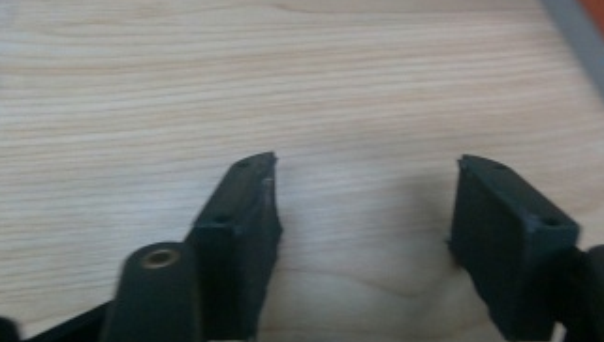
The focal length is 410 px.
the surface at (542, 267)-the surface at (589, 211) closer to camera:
the surface at (542, 267)
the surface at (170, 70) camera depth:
13.9 cm
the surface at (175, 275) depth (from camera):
6.3 cm
